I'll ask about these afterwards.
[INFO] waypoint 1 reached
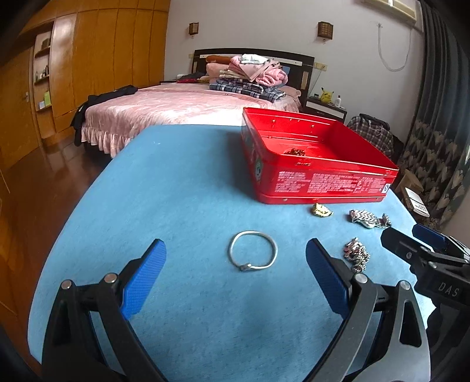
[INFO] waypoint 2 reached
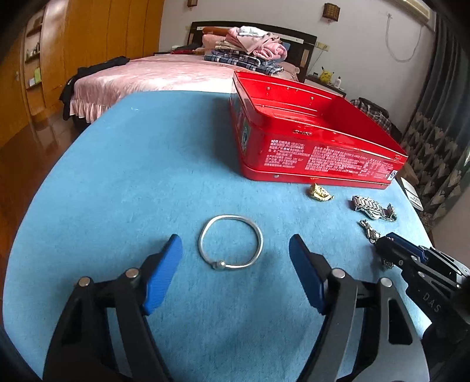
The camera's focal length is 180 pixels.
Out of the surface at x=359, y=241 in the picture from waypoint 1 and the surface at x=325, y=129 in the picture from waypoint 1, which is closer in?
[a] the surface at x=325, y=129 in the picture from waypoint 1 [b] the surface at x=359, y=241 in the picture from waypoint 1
b
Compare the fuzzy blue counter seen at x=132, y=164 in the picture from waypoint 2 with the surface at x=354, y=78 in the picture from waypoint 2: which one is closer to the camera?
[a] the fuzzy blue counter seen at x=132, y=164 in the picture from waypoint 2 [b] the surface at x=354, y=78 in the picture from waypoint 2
a
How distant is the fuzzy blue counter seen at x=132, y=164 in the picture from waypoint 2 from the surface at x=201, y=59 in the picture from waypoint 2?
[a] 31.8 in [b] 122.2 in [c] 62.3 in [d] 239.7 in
c
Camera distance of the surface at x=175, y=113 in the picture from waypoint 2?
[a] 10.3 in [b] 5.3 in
a
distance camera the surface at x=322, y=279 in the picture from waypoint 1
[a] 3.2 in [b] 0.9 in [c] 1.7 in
a
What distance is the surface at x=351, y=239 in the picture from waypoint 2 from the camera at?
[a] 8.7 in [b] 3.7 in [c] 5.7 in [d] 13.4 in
c
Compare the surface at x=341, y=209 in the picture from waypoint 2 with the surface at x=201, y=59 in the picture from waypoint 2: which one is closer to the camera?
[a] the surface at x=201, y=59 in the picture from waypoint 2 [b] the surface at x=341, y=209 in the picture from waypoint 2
b
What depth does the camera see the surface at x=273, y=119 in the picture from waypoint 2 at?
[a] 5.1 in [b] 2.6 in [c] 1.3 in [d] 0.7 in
a
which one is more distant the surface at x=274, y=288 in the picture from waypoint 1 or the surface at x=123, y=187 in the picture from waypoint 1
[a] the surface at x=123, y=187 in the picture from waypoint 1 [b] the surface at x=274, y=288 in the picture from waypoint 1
a
